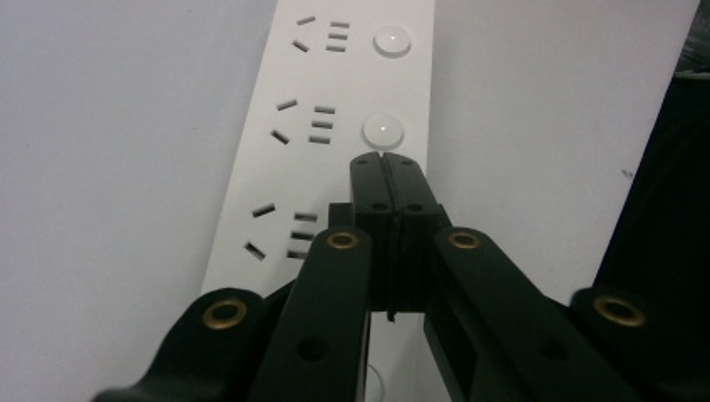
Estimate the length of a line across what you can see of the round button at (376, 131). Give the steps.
Real span ≈ 1.6 cm
Endpoints: (362, 131), (404, 131)
Span in the image = 404 − 362 = 42 px
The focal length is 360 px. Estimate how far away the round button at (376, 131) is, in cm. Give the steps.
Depth = focal length × real span ÷ span in the image = 360 × 1.6 ÷ 42 = 13.7 cm
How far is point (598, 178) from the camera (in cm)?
16.3
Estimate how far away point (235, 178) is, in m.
0.129
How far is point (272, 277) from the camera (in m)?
0.117
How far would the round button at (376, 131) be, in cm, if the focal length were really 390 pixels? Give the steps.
Depth = focal length × real span ÷ span in the image = 390 × 1.6 ÷ 42 = 14.9 cm
